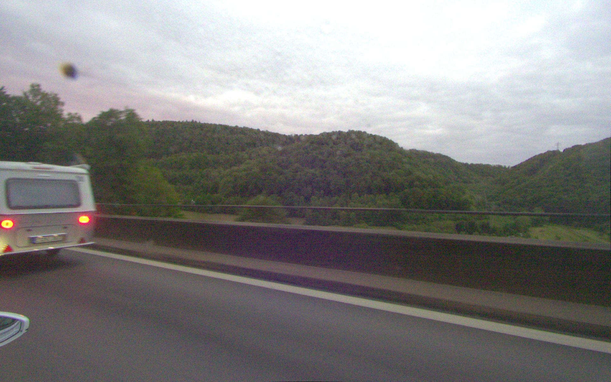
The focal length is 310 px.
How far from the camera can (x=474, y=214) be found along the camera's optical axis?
476cm

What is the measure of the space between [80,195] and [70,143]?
60.6 meters

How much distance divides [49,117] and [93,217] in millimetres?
59575

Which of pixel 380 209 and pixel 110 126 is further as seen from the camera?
pixel 110 126

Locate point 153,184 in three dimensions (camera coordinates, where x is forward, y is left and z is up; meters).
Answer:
(67.96, 33.11, 2.68)

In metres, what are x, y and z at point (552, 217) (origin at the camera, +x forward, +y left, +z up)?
(4.28, -3.38, -0.27)

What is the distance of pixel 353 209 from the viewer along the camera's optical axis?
5807 millimetres

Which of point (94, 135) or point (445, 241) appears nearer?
point (445, 241)

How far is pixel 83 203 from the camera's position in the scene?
6454 millimetres

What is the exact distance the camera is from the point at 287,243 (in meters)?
6.35

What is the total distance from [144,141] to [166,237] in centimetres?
4723

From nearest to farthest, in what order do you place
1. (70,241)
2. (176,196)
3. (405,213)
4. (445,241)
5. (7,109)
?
(445,241) → (405,213) → (70,241) → (7,109) → (176,196)

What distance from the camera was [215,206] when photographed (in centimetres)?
778

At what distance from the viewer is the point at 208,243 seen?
7598 mm

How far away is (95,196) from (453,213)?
23.0 ft

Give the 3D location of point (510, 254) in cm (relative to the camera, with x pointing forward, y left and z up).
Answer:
(437, -287, -78)

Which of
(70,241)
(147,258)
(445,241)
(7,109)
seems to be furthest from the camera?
(7,109)

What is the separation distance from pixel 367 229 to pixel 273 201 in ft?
216

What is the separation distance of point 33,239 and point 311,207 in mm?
5109

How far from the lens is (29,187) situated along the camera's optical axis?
226 inches

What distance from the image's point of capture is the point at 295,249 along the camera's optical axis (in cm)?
628

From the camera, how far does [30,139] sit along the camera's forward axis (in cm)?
5265

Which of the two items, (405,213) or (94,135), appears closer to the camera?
(405,213)
